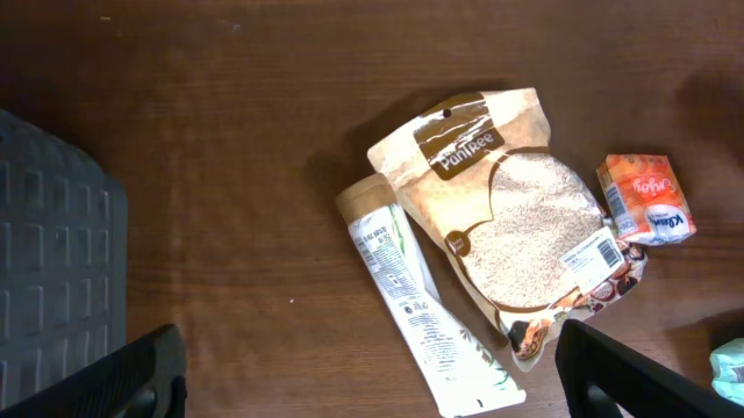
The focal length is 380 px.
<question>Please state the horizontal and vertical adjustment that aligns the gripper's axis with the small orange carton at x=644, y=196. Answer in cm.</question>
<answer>right 23 cm, down 5 cm</answer>
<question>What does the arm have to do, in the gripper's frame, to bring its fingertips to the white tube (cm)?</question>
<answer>right 8 cm, down 19 cm, forward 14 cm</answer>
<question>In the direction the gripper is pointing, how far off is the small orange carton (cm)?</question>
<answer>approximately 21 cm</answer>
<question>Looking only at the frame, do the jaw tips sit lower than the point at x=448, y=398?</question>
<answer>no</answer>
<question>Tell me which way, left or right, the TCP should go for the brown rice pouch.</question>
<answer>right</answer>
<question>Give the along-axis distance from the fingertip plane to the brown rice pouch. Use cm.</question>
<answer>approximately 23 cm</answer>
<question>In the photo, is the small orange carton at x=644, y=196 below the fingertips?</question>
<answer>no</answer>
